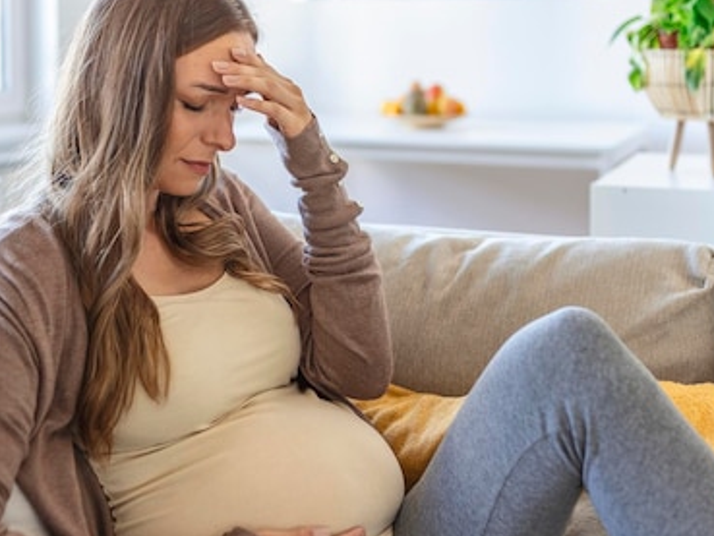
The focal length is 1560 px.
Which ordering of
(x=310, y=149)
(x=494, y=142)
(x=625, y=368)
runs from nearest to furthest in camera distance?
(x=625, y=368) < (x=310, y=149) < (x=494, y=142)

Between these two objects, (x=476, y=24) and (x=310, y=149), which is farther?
(x=476, y=24)

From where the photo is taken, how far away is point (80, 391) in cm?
150

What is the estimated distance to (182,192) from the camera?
161 cm

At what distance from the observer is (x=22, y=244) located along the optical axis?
4.87ft

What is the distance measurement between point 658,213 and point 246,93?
146cm

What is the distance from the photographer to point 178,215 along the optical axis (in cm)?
165

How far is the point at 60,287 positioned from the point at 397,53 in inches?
119

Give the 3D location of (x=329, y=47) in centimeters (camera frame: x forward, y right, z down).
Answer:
(448, -8, -63)

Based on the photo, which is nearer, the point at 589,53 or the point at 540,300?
the point at 540,300

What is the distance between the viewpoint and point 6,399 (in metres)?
1.37

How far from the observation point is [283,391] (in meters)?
1.67

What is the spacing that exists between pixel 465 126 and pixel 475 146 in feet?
1.18

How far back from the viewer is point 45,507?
4.67 ft

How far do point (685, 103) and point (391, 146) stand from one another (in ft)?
3.19

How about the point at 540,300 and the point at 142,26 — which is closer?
the point at 142,26

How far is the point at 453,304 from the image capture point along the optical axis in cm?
192

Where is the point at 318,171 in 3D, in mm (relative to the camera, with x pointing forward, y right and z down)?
(1696, -42, -105)

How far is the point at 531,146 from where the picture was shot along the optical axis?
12.1 feet

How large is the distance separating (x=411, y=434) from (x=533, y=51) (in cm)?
264

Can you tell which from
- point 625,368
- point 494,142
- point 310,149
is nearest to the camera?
point 625,368

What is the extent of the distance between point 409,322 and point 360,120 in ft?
7.69

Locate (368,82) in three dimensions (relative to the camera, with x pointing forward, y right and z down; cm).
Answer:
(444, 3, -53)
